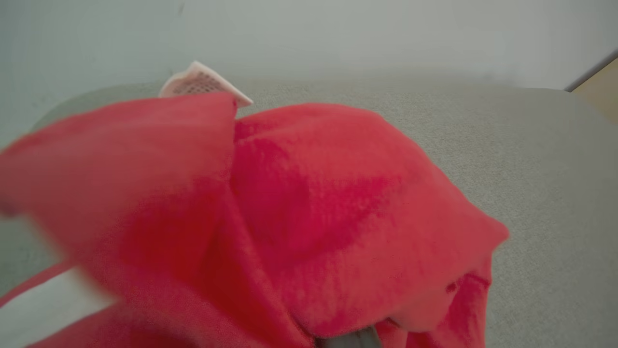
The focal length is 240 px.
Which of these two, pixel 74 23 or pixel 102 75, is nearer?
pixel 74 23

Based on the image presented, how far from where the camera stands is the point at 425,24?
358 millimetres

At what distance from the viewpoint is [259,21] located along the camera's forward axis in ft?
1.006

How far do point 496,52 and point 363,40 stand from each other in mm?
294

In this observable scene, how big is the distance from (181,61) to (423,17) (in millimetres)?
367

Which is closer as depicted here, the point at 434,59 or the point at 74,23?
the point at 74,23

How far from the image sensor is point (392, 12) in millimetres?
333

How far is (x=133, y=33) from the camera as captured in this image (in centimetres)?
28.2

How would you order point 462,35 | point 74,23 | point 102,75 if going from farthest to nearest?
point 462,35
point 102,75
point 74,23

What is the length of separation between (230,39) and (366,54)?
21.7cm

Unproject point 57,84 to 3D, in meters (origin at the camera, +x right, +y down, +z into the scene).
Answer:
(-0.349, -0.152, 0.309)

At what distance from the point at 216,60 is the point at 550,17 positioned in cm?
59.3

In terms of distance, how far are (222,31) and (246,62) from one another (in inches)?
2.10

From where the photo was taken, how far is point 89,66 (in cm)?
30.1

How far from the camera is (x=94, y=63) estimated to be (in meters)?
0.300

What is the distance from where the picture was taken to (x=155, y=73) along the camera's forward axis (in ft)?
1.097

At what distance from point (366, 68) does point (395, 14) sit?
0.091 meters

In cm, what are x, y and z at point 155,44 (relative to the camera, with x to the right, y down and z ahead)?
(-19.9, -19.6, 30.0)

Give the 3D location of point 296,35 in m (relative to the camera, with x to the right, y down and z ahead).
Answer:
(-0.016, -0.228, 0.335)

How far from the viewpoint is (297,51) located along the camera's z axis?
1.176ft

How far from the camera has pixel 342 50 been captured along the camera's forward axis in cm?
37.2

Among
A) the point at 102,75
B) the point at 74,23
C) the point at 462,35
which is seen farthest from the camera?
the point at 462,35
